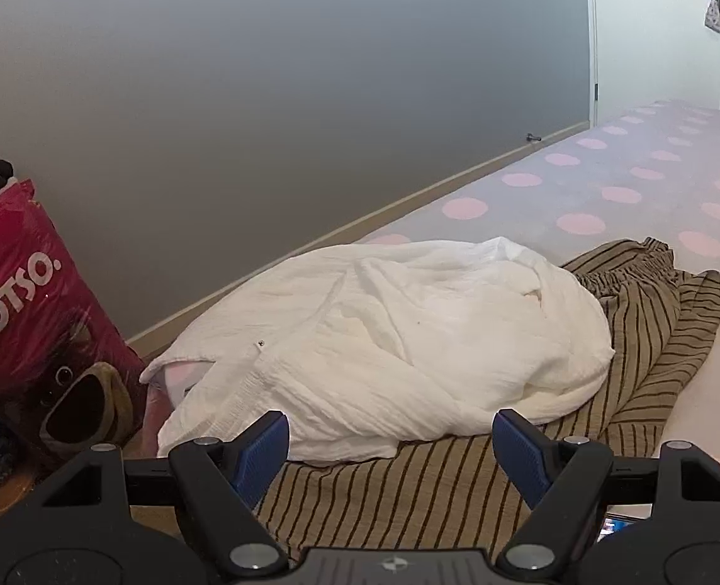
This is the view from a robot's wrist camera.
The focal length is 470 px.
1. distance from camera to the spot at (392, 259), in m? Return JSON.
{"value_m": 0.578}
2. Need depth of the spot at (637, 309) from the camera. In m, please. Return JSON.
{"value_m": 0.387}
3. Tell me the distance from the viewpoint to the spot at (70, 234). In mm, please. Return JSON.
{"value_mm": 1082}
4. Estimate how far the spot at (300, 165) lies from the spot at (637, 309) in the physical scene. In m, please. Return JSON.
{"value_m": 1.233}
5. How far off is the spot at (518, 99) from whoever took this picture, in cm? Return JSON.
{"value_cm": 196.1}
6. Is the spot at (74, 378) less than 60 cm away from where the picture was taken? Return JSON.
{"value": false}
